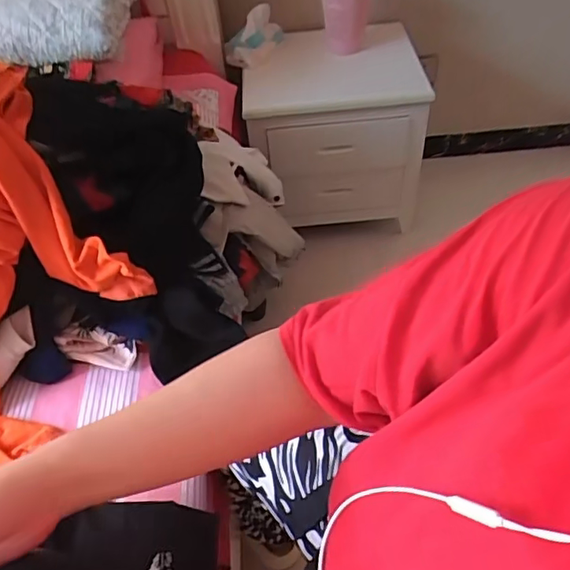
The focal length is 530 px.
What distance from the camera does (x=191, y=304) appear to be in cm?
81.5

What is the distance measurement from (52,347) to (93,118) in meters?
0.361

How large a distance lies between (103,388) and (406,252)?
1.249m

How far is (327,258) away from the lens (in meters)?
1.743

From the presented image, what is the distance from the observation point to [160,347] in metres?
0.804

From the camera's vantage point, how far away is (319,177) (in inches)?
58.75

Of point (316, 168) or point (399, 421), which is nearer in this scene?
point (399, 421)

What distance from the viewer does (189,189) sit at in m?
0.915

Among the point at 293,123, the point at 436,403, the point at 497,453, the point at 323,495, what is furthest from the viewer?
the point at 293,123

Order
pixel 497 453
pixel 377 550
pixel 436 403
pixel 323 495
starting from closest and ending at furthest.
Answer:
pixel 497 453
pixel 436 403
pixel 377 550
pixel 323 495

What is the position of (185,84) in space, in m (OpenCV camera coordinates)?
(-0.258, -0.518, 1.372)

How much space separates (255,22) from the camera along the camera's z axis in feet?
4.860

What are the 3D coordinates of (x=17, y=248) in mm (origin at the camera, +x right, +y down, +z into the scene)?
(-389, -53, 772)

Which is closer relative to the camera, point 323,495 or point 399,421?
point 399,421

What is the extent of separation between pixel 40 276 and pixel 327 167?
2.901 feet

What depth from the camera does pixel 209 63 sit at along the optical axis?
59.44 inches

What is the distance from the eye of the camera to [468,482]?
31.4cm

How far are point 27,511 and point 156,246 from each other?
0.541m

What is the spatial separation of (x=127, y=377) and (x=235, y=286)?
0.245 metres

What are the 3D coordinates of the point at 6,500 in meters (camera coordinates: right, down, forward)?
(-0.184, 0.143, 0.352)

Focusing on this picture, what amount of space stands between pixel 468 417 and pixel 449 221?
161.5cm

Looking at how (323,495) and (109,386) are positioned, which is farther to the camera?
(109,386)

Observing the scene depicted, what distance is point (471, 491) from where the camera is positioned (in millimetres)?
312
